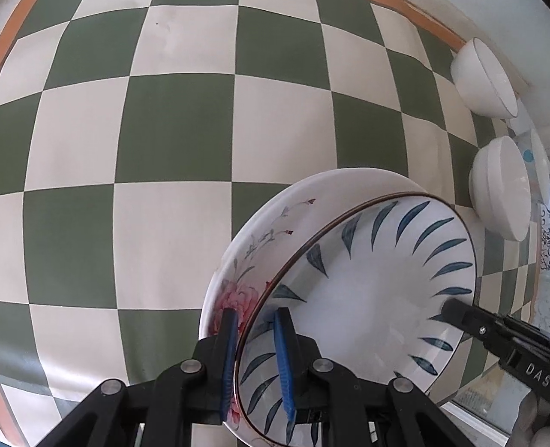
Estimate depth: the spot at (174, 368). I need it in cm. Just the number. -> 6.8
Check if the spot at (144, 411) is closer to camera than the spot at (336, 194). -> Yes.
How far away does the green-and-cream checked tablecloth at (175, 134) sit from the point where this was shot? I need it in cm. Just the number. -> 15.3
What's the range from the camera to the spot at (252, 271)? I need it in cm. Just the number. -> 12.2
From where the camera stands, is the pink-flowered white plate at (251, 264) or the spot at (195, 135) closer? -> pink-flowered white plate at (251, 264)
Could you check which is nearer to the camera, the spot at (314, 70) or the spot at (74, 180)? -> spot at (74, 180)
